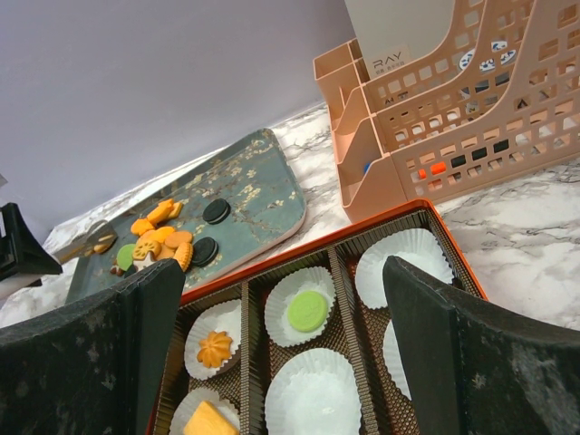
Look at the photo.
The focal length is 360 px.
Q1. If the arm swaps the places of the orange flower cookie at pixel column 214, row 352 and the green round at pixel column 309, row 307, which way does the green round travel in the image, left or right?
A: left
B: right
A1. A

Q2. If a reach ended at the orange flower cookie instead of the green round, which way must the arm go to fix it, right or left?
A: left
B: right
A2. B

